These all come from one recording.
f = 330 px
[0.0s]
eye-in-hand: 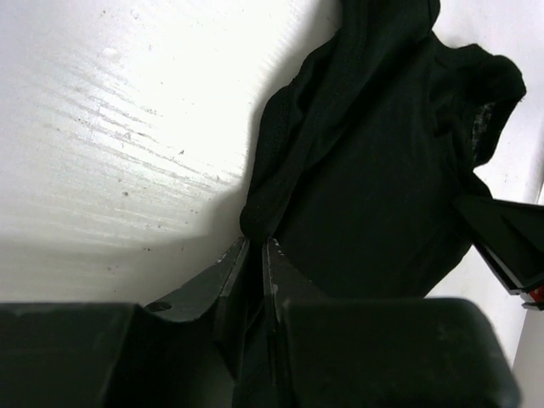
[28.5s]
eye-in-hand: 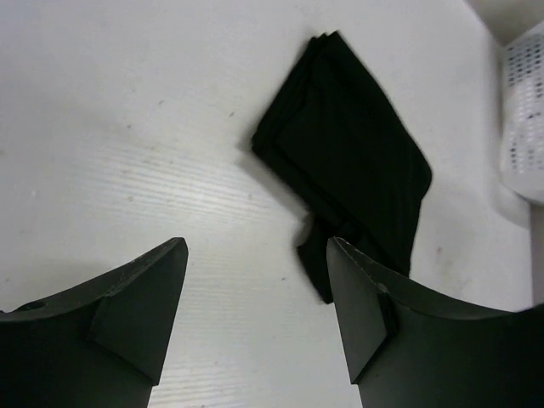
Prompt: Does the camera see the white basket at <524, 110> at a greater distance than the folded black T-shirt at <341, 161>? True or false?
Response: true

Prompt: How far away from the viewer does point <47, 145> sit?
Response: 18.1 centimetres

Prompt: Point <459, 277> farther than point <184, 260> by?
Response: 31.5 centimetres

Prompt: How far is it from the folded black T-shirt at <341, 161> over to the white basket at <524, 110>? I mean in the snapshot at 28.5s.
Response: 48.4 centimetres

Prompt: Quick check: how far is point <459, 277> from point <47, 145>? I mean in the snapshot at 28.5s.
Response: 50.2 centimetres

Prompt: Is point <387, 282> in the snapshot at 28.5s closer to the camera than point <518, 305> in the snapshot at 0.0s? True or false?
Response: true

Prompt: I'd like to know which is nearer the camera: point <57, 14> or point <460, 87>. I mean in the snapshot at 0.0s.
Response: point <57, 14>

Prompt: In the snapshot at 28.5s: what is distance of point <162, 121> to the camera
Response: 22.2 centimetres

